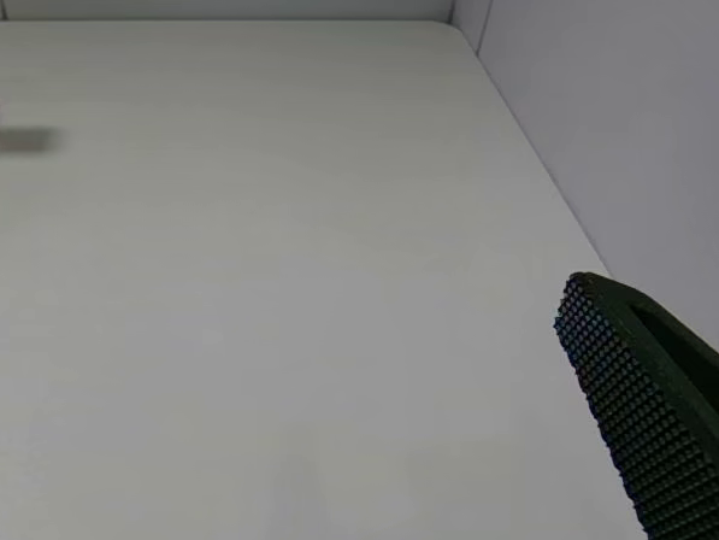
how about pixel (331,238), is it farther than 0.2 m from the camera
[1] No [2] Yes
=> [2]
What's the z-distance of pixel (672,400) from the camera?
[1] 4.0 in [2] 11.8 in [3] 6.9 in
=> [1]
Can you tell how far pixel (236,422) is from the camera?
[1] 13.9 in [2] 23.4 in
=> [1]
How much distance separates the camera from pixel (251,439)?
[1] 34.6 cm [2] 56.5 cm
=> [1]
